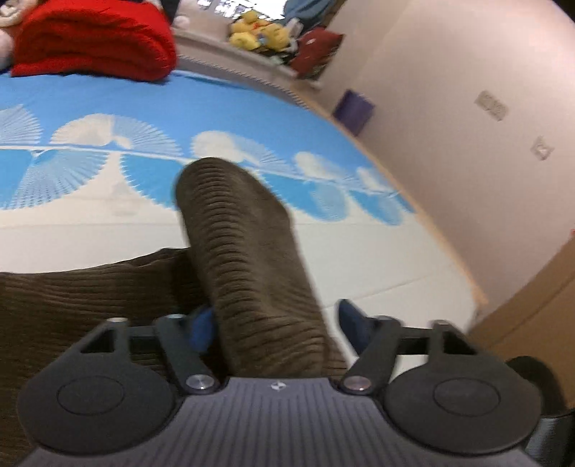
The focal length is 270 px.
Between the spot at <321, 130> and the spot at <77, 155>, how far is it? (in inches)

Best guess: 37.3 inches.

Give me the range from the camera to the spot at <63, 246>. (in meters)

Maybe 0.243 meters.

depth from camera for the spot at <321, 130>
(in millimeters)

1063 millimeters from the camera.

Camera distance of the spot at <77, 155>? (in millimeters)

Its depth is about 340 millimeters.

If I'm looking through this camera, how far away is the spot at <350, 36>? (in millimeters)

I'd estimate 1204 millimeters.

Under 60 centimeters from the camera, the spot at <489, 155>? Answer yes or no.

No

